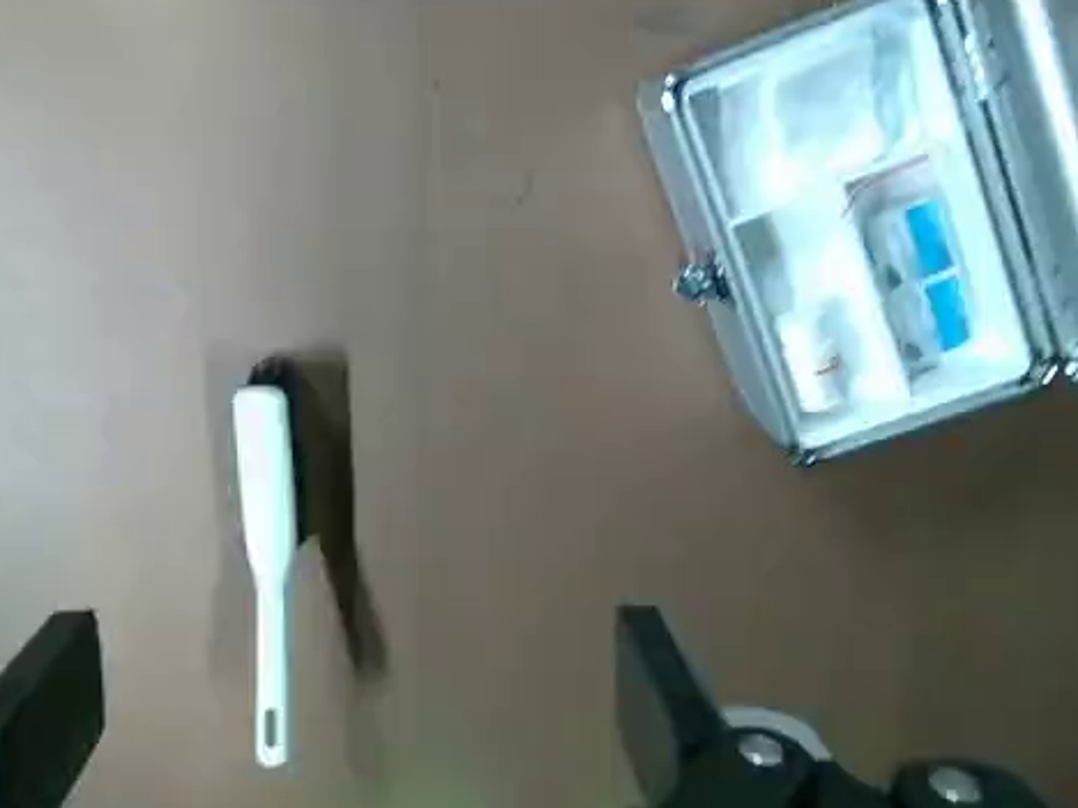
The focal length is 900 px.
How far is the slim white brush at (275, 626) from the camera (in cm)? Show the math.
Real size ≈ 27.2 cm
Opposite edges: (259, 385), (285, 757)
Size in the image = √((285 − 259)² + (757 − 385)²) = 373 px
Distance from the camera = focal length × real size ÷ size in the image = 900 × 27.2 ÷ 373 = 65.6 cm
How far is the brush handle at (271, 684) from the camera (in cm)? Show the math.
Real size ≈ 13.0 cm
Opposite edges: (271, 588), (271, 767)
Size in the image = 767 − 588 = 179 px
Distance from the camera = focal length × real size ÷ size in the image = 900 × 13.0 ÷ 179 = 65.4 cm
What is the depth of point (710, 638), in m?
0.687
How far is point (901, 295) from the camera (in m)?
0.538
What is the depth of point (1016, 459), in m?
0.641
